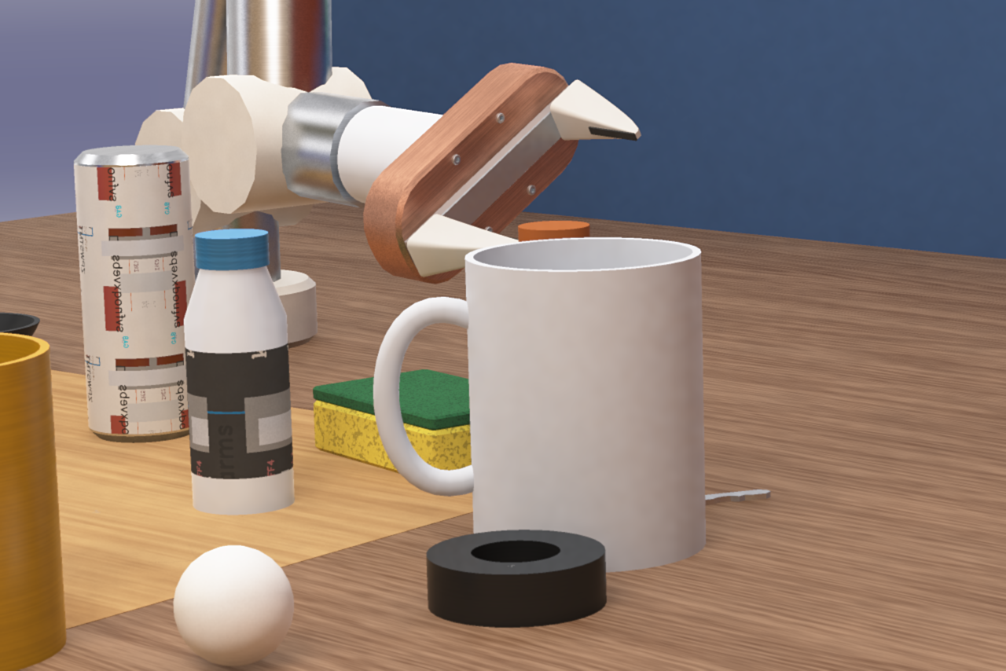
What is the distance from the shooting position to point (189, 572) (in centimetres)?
89.6

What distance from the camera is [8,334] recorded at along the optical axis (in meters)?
0.95

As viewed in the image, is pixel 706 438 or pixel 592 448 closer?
pixel 592 448

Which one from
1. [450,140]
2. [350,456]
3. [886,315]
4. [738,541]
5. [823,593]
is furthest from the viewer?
[886,315]

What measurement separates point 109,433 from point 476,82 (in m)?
0.87

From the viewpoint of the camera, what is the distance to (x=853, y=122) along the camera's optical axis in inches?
72.08

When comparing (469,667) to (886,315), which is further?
(886,315)

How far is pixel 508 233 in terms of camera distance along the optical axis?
194.9 cm

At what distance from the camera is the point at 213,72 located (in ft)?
4.82

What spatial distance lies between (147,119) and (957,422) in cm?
49.9

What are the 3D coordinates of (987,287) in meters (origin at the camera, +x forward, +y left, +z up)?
(1.646, -0.293, 0.029)

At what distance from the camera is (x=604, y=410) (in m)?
1.00

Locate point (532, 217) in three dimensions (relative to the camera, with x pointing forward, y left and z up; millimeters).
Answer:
(2036, -22, 88)

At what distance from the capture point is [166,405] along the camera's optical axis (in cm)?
126.1

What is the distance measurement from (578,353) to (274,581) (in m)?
0.16

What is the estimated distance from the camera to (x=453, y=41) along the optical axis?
209.9 cm

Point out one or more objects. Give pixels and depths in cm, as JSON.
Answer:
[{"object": "mug", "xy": [573, 394], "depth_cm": 99.9}, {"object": "ball", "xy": [233, 606], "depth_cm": 88.4}]

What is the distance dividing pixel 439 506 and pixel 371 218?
0.21 metres
